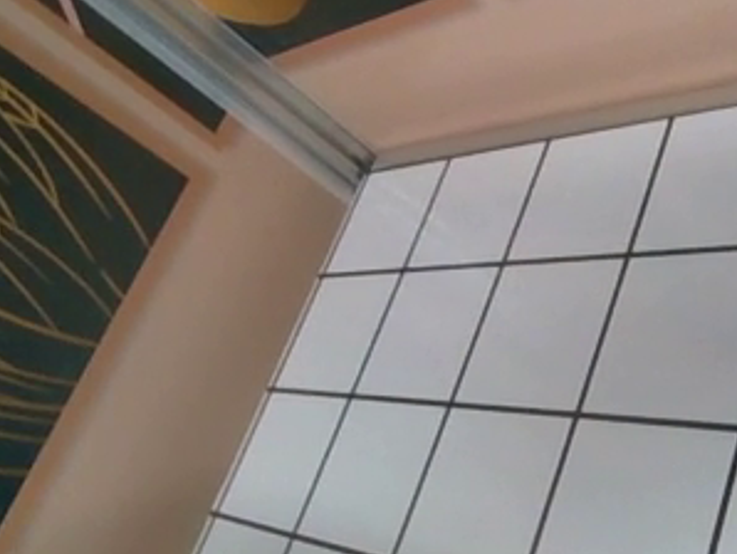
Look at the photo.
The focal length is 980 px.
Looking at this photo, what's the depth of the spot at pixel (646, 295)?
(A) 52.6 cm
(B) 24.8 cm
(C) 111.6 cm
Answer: A
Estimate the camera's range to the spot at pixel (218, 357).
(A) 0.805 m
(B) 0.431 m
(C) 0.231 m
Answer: A
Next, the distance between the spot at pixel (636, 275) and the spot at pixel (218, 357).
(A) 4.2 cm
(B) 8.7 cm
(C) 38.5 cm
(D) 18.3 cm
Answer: C
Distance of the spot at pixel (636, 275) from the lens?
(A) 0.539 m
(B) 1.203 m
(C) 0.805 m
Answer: A
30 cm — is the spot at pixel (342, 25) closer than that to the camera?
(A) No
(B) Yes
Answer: A
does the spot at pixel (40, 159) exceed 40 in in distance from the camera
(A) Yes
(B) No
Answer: B
